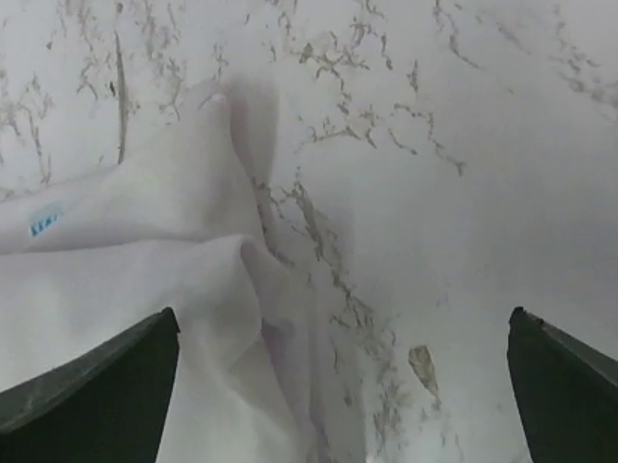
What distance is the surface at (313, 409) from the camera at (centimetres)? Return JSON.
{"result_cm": 18.9}
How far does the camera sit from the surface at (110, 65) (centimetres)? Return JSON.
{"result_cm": 23.9}
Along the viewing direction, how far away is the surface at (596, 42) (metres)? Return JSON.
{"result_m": 0.168}
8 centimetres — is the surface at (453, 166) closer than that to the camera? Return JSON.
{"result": false}
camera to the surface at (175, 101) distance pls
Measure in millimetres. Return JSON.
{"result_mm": 225}
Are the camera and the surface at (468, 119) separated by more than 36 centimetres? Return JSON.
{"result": false}
